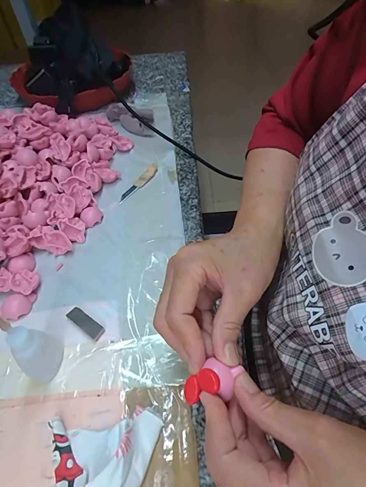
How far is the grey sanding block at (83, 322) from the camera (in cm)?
30.0
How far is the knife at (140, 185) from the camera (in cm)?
43.1
